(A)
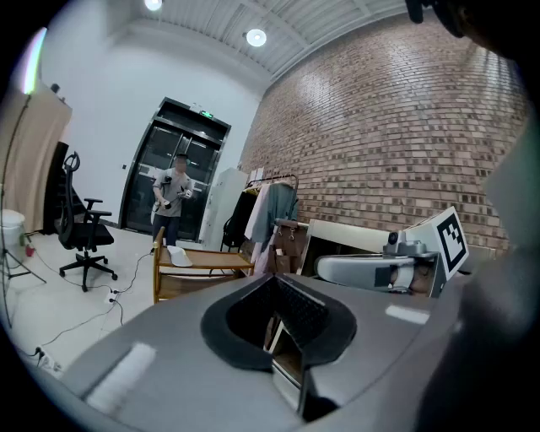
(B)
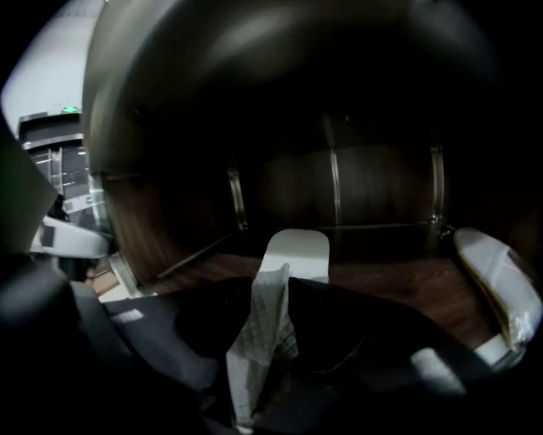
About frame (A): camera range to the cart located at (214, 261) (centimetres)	83
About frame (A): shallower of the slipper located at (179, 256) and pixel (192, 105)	slipper located at (179, 256)
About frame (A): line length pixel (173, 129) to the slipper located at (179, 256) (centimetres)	341
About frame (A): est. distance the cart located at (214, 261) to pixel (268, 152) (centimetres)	199
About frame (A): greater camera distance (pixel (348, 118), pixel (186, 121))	pixel (186, 121)
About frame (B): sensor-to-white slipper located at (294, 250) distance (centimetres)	21
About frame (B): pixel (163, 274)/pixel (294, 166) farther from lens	pixel (294, 166)
